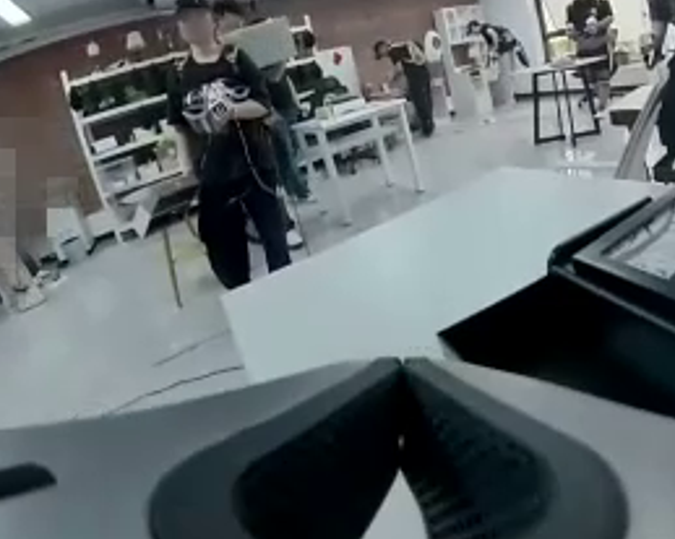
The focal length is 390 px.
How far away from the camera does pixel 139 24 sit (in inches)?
153.77

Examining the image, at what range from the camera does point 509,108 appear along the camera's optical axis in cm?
436.3

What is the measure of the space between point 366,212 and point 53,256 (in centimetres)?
379.3

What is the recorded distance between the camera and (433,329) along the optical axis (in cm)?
38.8

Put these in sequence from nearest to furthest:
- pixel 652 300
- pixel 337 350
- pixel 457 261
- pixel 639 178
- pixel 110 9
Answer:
pixel 652 300
pixel 337 350
pixel 457 261
pixel 639 178
pixel 110 9

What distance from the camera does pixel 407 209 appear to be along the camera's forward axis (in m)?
2.886

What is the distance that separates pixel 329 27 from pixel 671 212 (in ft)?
16.949

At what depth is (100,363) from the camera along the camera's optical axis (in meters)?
2.115

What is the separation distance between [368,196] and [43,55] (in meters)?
4.156

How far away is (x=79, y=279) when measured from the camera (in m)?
3.546

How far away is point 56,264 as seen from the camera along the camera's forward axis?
13.730 feet

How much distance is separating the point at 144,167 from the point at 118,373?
3076 millimetres

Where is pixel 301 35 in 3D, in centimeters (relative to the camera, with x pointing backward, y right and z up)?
(-425.5, -52.9, 282.5)

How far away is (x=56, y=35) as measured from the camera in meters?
3.663

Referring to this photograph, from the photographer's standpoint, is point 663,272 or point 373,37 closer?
point 663,272

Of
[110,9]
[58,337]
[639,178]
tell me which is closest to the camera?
[639,178]

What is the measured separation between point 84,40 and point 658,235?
5.440 m

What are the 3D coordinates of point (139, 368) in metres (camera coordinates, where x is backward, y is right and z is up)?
(-1.979, -0.997, -0.525)

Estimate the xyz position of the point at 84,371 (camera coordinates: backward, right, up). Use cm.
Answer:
(-208.2, -138.4, -60.4)

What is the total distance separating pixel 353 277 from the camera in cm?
53.8

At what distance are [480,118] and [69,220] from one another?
203.23 inches

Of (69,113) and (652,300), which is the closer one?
(652,300)

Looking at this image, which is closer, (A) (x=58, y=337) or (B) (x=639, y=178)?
(B) (x=639, y=178)
